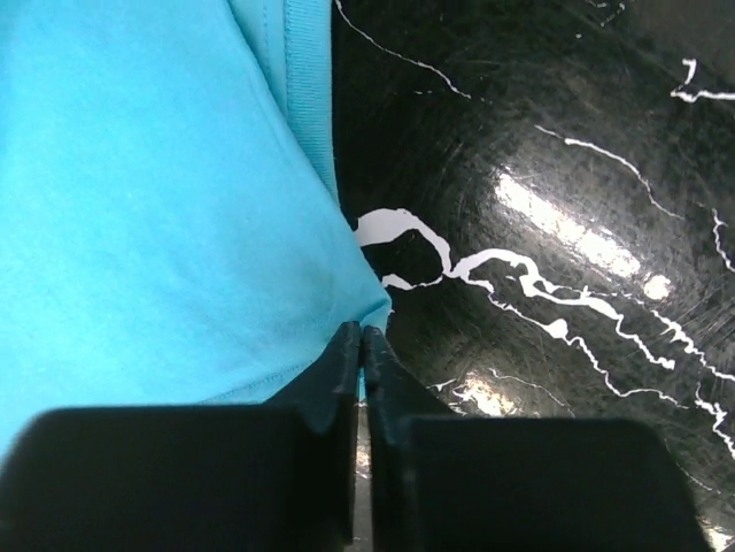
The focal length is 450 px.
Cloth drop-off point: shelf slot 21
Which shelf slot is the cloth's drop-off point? Slot 21
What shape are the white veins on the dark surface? Thin, jagged, branching lines
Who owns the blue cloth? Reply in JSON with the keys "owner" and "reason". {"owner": null, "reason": "The photo can't show who owns the cloth."}
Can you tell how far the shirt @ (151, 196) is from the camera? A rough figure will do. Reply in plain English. Around 160 millimeters.
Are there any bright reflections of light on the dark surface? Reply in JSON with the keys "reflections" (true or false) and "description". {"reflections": true, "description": "Bright white glare shows in patches on the glossy dark surface."}
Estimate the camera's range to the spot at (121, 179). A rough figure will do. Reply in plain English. Approximately 161 millimeters.
